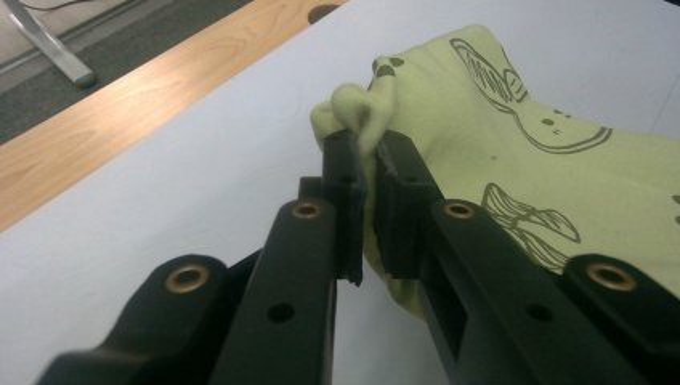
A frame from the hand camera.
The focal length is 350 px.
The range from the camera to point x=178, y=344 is 2.0in.
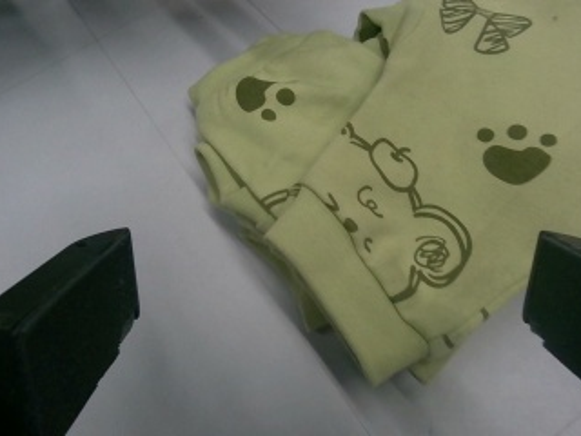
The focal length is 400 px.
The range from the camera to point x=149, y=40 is 9.5in.
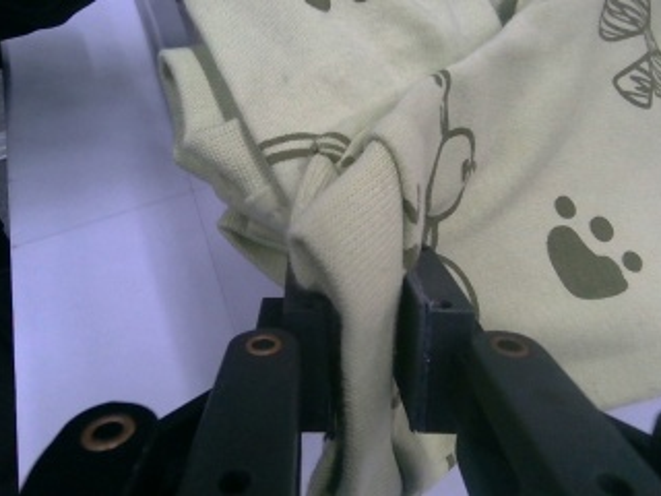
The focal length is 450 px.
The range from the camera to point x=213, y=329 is 8.9in.
